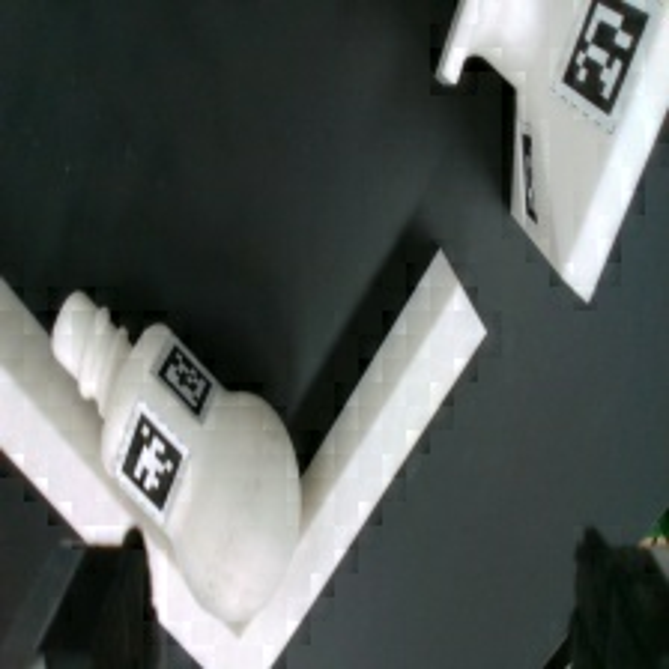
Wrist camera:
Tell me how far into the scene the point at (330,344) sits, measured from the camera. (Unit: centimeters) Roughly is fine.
25 centimeters
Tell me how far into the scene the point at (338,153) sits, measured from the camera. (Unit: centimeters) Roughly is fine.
23 centimeters
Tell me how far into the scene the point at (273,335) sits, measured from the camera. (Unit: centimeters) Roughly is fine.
24 centimeters
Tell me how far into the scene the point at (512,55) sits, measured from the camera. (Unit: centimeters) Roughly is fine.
18 centimeters
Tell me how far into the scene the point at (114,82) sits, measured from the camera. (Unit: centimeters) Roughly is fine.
21 centimeters
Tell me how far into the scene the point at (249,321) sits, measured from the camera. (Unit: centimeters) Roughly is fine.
24 centimeters
